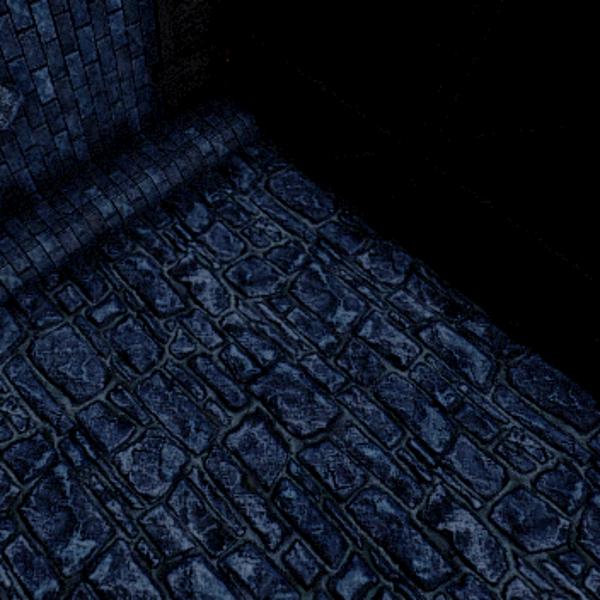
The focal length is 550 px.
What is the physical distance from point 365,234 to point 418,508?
308 cm

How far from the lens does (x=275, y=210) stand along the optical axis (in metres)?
6.72

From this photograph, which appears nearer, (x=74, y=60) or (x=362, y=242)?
(x=74, y=60)

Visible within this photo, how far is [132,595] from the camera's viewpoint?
457cm

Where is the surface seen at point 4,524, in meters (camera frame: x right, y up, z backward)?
(-2.63, -1.98, -4.65)

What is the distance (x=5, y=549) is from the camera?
4.56m

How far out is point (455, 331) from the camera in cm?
624

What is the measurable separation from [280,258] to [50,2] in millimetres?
3495

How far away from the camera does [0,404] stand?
5.12 meters

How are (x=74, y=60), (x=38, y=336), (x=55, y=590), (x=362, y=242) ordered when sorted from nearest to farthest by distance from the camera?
(x=55, y=590) < (x=74, y=60) < (x=38, y=336) < (x=362, y=242)

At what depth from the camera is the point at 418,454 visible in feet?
18.1

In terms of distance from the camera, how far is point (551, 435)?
5.82 m

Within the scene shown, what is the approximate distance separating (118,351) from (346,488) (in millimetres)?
2622

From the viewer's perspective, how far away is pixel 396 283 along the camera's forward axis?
644cm

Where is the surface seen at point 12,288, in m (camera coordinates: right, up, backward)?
(-3.11, 0.12, -5.54)

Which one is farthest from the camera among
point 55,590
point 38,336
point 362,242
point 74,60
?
point 362,242

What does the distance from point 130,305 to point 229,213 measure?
1.69 m

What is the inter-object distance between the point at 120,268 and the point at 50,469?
2250 mm

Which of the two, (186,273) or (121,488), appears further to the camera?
(186,273)

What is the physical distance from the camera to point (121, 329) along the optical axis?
568 centimetres

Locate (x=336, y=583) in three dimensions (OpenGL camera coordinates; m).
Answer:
(0.28, -2.40, -4.88)

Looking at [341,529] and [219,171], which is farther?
[219,171]

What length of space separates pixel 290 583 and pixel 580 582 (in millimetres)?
2511
